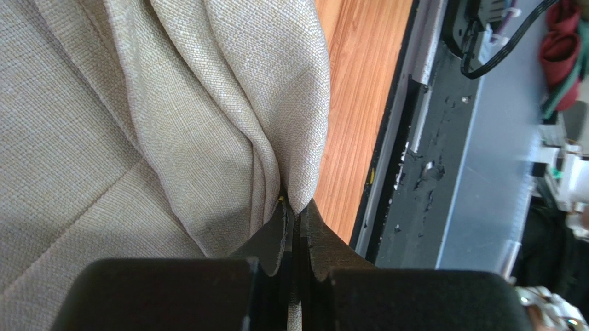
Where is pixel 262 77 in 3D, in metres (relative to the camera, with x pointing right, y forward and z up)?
(-0.014, 0.113, 0.034)

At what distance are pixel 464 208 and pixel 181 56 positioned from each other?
0.35 m

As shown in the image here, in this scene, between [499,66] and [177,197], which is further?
[499,66]

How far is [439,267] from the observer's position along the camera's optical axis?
31.4 centimetres

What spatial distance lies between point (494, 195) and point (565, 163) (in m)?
0.43

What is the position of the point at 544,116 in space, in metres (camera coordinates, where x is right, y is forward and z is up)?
(0.482, 0.579, 0.101)

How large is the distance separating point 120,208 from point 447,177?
11.17 inches

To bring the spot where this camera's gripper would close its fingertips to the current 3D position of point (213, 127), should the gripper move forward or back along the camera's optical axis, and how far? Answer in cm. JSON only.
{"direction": "back", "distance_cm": 2.8}

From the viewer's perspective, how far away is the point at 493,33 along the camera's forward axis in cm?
33.6

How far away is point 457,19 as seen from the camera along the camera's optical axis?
252 millimetres

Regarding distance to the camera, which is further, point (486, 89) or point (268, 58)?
point (486, 89)

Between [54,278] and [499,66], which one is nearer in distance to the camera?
[54,278]

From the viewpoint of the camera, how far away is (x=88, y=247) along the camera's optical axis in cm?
9.9

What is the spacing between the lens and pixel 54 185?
92 millimetres

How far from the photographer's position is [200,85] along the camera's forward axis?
11.5cm

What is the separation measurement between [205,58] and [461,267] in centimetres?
38.9

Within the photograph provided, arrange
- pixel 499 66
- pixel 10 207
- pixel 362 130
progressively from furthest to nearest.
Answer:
pixel 499 66, pixel 362 130, pixel 10 207

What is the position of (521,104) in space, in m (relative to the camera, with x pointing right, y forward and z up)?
(0.354, 0.470, 0.102)

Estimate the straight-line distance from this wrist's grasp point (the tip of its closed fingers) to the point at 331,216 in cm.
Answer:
4.8

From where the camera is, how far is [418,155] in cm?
25.4

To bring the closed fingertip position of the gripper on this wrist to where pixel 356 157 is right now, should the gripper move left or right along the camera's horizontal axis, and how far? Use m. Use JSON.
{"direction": "right", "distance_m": 0.039}

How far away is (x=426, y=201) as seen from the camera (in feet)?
0.90

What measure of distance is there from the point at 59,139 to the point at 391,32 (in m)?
0.20

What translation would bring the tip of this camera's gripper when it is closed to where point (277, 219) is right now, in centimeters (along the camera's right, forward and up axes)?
(-0.7, -3.6, 0.0)

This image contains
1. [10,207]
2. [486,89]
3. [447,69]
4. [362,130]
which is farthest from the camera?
[486,89]

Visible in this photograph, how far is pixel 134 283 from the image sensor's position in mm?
32

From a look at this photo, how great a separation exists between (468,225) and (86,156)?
396mm
